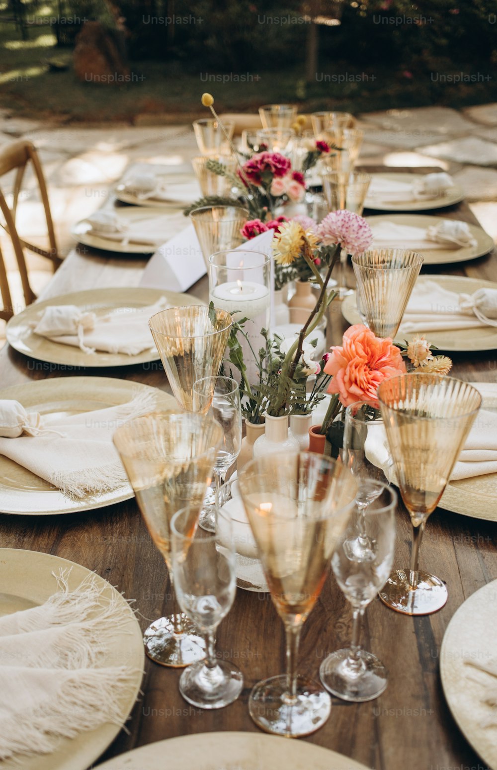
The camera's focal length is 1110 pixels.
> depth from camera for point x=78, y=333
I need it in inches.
About 63 inches.
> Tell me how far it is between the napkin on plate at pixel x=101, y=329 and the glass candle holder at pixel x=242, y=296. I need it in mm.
My estimate is 353 millimetres.
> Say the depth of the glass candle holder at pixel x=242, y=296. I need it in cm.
That's 133 centimetres.
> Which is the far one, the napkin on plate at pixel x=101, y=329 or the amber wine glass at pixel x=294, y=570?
The napkin on plate is further away.
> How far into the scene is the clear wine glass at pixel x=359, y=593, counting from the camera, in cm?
I'd say 101 centimetres.
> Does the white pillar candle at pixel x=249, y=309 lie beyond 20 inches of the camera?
yes
